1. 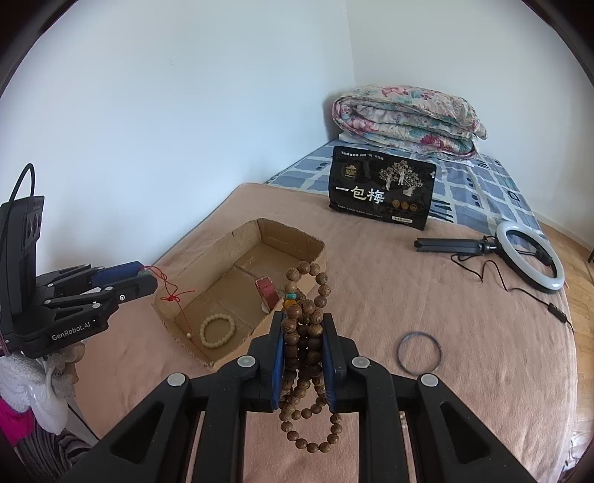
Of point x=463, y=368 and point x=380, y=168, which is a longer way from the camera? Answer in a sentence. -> Out of point x=463, y=368 and point x=380, y=168, the one further from the camera is point x=380, y=168.
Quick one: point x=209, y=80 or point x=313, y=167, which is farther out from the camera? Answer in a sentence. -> Comparing point x=209, y=80 and point x=313, y=167, the more distant object is point x=313, y=167.
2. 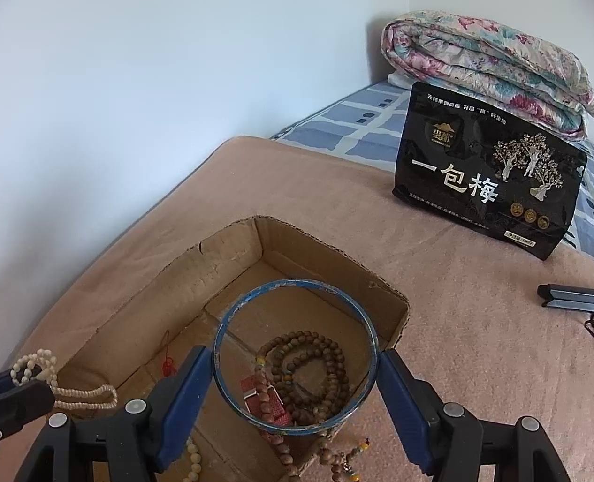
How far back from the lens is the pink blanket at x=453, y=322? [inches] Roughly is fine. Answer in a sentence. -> As far as I can tell, the pink blanket at x=453, y=322 is 9 inches from the camera.
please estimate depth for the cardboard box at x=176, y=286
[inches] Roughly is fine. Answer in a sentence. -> The z-distance from the camera to the cardboard box at x=176, y=286 is 9 inches.
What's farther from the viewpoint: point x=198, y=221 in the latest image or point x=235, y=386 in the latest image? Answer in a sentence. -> When point x=198, y=221 in the latest image and point x=235, y=386 in the latest image are compared by camera distance, the farther is point x=198, y=221 in the latest image.
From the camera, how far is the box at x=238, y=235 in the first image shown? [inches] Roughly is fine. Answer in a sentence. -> Looking through the camera, the box at x=238, y=235 in the first image shown is about 17 inches away.
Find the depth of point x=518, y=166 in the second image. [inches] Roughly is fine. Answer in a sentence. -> Seen from the camera, point x=518, y=166 in the second image lies at a depth of 10 inches.
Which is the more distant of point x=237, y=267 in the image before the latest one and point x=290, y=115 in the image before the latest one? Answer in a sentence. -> Of the two, point x=237, y=267 in the image before the latest one and point x=290, y=115 in the image before the latest one, the farther is point x=290, y=115 in the image before the latest one.
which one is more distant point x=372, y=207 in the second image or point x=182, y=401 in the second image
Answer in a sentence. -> Comparing point x=372, y=207 in the second image with point x=182, y=401 in the second image, the object at greater depth is point x=372, y=207 in the second image.
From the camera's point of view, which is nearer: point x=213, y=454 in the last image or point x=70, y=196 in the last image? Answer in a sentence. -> Weighing point x=213, y=454 in the last image against point x=70, y=196 in the last image for camera distance, the nearer is point x=213, y=454 in the last image.
